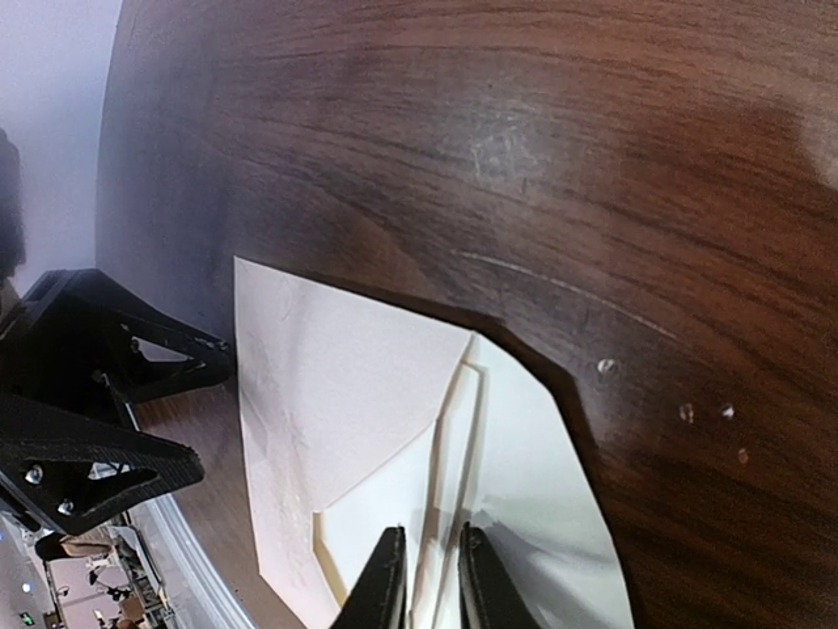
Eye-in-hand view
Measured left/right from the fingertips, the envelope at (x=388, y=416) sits 1.1 centimeters to the left.
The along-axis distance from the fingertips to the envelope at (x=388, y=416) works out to 2.3 centimeters.
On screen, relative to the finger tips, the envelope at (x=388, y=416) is higher.
